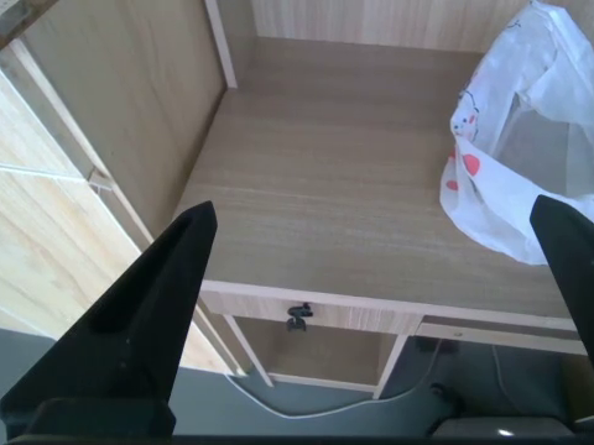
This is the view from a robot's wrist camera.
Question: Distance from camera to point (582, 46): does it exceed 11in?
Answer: yes

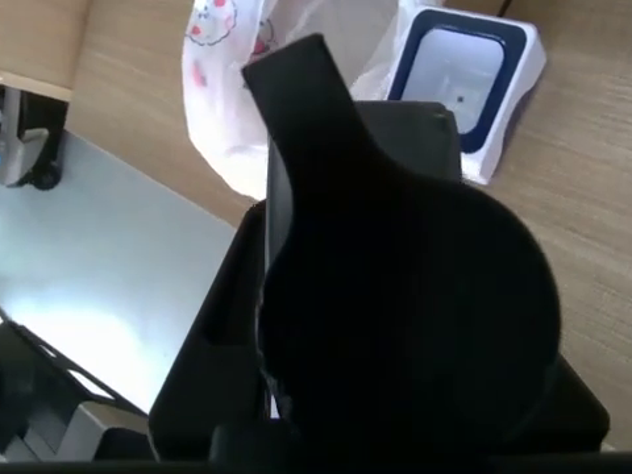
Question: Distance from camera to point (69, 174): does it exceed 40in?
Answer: yes

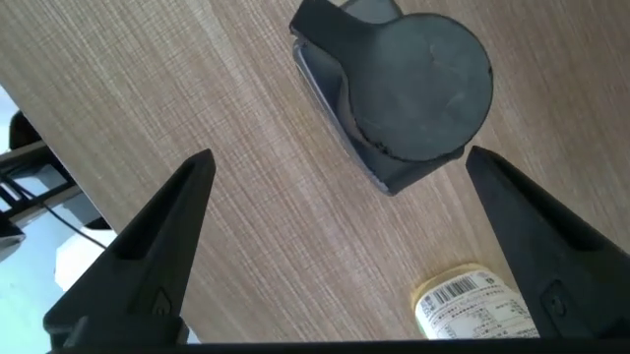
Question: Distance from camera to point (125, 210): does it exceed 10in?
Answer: no

